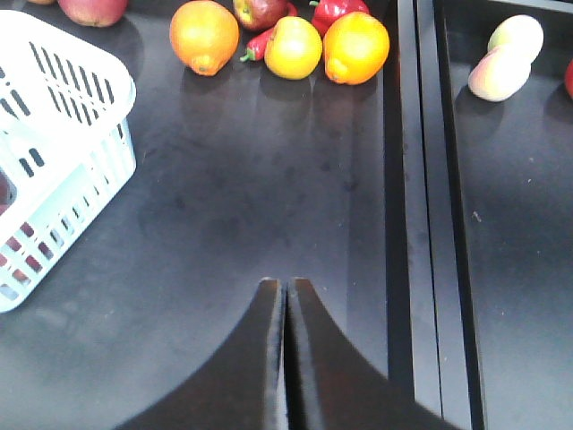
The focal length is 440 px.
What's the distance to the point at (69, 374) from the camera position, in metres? 0.429 metres
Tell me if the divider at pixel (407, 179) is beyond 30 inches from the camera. nope
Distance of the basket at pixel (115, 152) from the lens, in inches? 18.7 inches
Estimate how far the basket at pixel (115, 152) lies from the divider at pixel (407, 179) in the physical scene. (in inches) 12.7 inches
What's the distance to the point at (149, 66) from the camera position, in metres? 0.630 metres
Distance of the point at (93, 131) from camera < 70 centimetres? yep
